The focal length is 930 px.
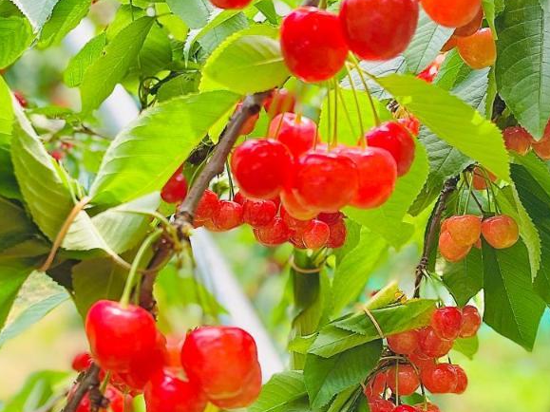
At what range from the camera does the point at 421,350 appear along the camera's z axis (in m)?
0.62

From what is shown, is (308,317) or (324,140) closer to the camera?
(324,140)

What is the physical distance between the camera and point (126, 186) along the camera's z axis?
0.40 m

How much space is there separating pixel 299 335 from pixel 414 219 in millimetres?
130

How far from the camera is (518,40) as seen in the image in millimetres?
510

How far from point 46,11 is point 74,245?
0.23 meters

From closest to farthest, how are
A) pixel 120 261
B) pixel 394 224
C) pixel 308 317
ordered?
pixel 120 261 → pixel 394 224 → pixel 308 317

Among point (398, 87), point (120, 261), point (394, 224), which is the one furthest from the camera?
point (394, 224)

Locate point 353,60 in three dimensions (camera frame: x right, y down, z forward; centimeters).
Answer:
(4, -7, 45)

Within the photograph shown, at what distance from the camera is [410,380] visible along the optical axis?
0.65 meters

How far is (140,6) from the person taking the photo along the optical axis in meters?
0.70

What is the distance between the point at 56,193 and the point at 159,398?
0.32 feet

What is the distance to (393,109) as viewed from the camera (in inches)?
25.4

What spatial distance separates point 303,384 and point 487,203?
0.20 metres

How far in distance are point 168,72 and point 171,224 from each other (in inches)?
16.3

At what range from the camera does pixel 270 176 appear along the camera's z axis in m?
0.43

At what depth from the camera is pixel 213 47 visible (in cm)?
63

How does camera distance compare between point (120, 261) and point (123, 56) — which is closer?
point (120, 261)

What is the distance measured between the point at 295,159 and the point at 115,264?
0.11m

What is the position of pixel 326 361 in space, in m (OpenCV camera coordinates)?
(0.03, 0.10, 0.57)

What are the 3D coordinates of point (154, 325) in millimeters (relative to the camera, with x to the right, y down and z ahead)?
(-49, 49, 374)

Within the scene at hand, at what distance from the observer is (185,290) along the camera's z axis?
1.01 meters

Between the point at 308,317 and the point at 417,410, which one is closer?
the point at 417,410
